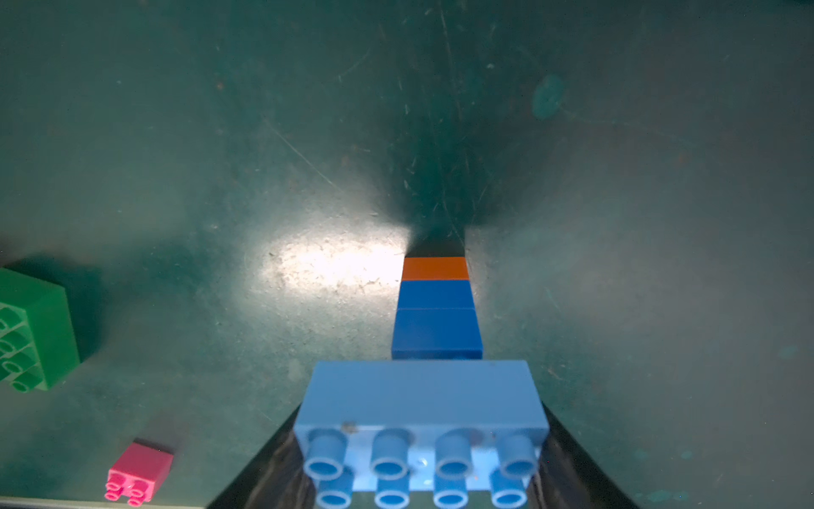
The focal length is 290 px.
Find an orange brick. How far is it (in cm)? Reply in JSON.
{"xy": [436, 269], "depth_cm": 13.8}
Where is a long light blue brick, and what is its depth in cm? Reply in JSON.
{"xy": [420, 396], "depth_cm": 7.4}
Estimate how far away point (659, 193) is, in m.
0.132
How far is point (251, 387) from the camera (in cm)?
20.0
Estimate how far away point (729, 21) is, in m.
0.105
